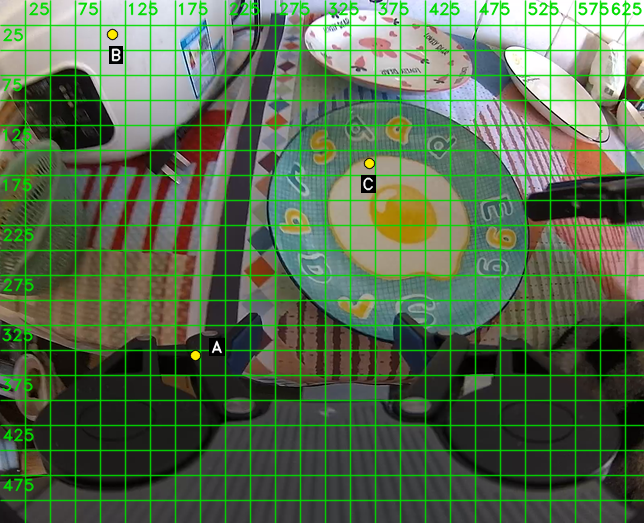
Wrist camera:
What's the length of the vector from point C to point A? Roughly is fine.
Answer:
8 inches
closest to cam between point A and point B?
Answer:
point A
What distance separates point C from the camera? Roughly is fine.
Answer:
10 inches
